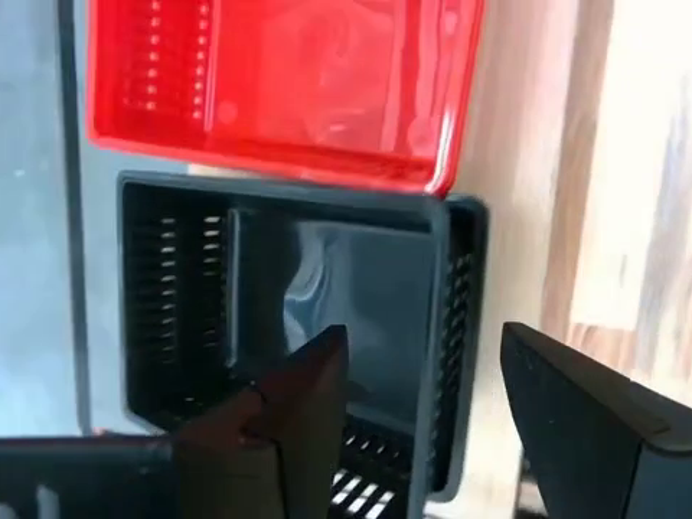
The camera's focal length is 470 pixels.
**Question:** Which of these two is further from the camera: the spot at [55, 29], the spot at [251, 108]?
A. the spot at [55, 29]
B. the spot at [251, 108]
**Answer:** A

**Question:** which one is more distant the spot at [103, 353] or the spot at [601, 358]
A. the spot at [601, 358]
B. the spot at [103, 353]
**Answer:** B

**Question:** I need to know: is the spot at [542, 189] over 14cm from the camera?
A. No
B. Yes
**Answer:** B

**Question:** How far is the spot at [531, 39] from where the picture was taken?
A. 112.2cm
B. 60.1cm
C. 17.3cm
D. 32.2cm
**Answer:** D

